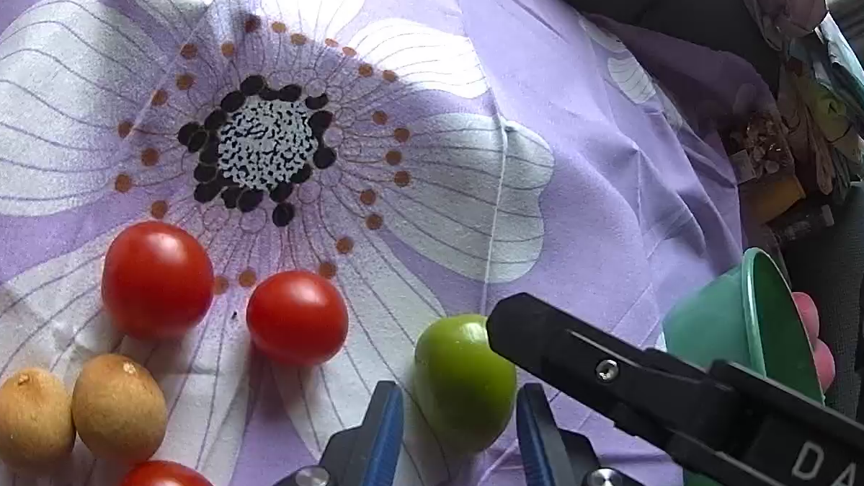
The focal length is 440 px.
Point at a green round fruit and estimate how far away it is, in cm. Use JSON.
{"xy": [464, 383], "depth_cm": 13.0}
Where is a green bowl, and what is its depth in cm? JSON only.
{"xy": [752, 319], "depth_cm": 17.0}
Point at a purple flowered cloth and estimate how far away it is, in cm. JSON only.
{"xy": [500, 30], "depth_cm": 27.6}
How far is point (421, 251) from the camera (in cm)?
16.0
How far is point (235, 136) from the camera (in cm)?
12.1
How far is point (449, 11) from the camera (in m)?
0.227
